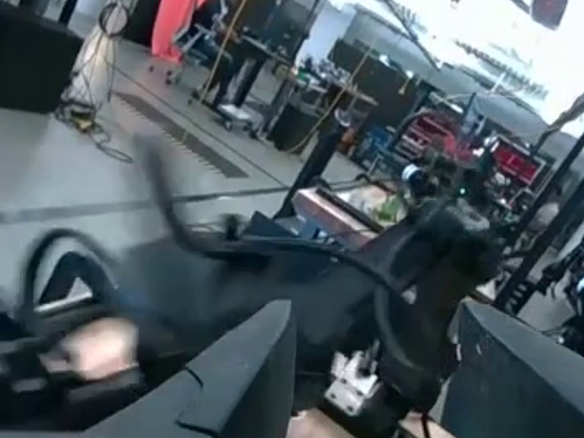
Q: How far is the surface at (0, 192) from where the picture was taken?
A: 2558 mm
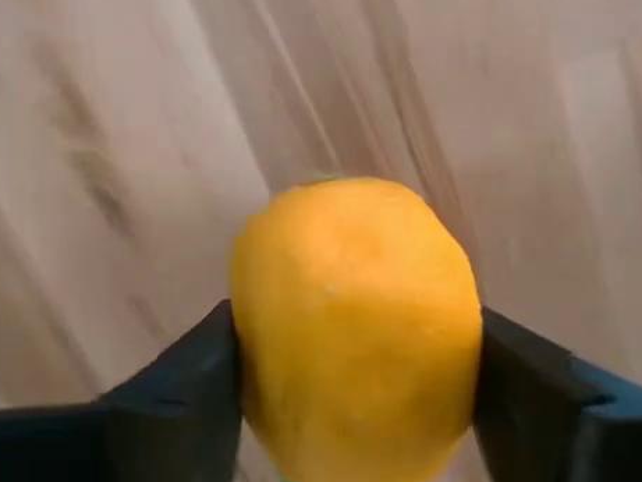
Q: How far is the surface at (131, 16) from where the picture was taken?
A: 140 mm
